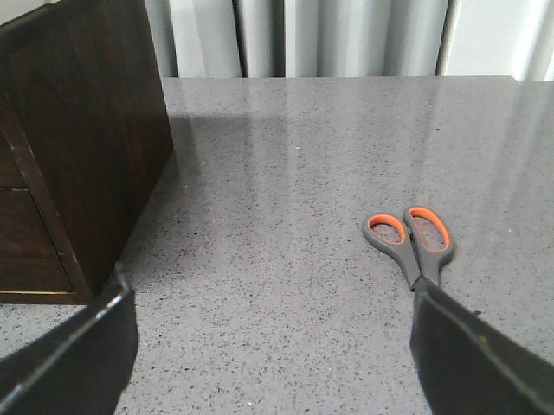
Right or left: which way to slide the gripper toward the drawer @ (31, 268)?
Left.
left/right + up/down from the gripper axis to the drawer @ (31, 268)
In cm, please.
18.3 cm left and 9.0 cm down.
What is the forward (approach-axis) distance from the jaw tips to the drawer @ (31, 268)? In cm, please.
Approximately 18.4 cm.
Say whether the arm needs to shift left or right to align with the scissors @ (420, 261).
Right.
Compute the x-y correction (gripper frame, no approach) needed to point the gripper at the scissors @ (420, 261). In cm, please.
12.0 cm right and 10.5 cm down.
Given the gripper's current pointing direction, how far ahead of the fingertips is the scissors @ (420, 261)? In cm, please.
Approximately 21.6 cm.
